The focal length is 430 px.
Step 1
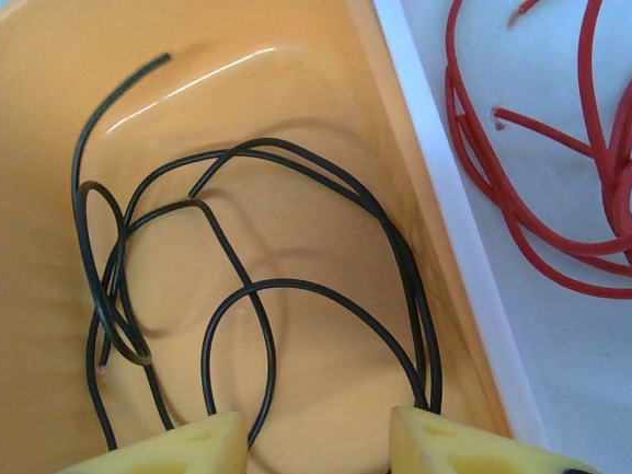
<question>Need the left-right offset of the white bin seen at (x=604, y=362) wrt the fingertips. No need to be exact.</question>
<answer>Roughly 3 inches right for the white bin seen at (x=604, y=362).</answer>
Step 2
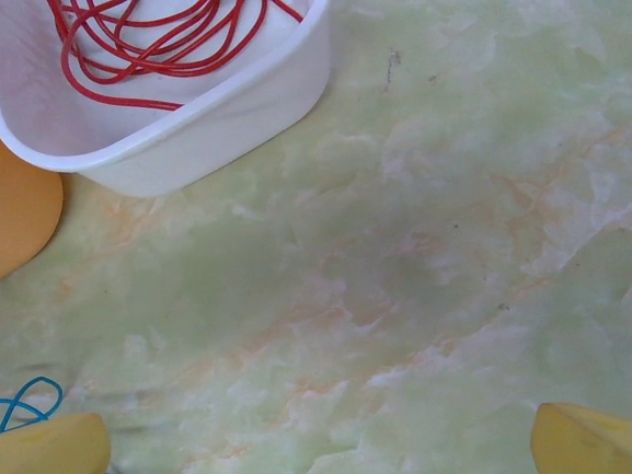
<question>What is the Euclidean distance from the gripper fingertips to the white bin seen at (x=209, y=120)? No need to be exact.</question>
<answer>roughly 5 inches</answer>
